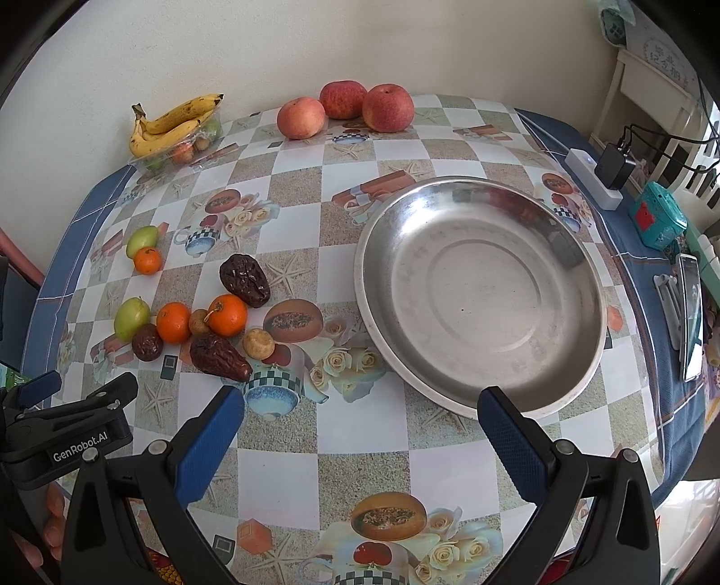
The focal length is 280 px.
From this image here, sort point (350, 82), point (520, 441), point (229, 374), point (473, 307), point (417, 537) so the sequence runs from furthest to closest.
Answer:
point (350, 82), point (473, 307), point (229, 374), point (417, 537), point (520, 441)

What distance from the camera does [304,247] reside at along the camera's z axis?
0.257m

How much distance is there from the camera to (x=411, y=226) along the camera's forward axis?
0.815 feet

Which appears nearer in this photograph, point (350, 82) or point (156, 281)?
point (156, 281)

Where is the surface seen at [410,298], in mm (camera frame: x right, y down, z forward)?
(42, -9, 225)

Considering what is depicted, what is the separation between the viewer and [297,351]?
0.699ft

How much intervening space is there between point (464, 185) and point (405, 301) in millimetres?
137

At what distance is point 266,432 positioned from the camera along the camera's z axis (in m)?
0.186

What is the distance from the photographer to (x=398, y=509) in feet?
0.506

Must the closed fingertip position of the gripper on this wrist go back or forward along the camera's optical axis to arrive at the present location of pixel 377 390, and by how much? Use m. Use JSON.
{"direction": "forward", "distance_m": 0.067}

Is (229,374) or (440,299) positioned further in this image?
(440,299)

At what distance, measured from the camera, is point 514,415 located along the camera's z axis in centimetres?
7.9

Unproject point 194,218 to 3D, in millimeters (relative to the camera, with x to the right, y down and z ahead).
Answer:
(-209, -116, 293)

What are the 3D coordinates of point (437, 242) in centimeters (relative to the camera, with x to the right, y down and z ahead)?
(7.4, -6.2, 24.7)

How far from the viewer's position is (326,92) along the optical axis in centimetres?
32.4

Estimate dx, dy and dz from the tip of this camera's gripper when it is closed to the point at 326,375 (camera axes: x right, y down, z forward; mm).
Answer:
(-26, 13, 74)

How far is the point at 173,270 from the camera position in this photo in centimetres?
26.4

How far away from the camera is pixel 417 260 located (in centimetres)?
24.0

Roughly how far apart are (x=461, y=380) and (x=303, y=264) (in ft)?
0.554

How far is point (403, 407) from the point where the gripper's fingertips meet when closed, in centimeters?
7.6

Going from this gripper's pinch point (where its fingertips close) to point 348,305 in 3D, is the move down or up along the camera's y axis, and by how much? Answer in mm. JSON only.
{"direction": "up", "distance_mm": 39}

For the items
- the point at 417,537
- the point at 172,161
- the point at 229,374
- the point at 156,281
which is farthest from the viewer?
the point at 172,161

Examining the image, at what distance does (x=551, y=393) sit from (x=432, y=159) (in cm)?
28.1

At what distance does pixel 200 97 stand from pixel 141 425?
0.473 m

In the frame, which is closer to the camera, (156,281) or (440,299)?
(440,299)

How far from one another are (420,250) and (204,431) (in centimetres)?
22.2

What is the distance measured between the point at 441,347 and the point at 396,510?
12.7cm
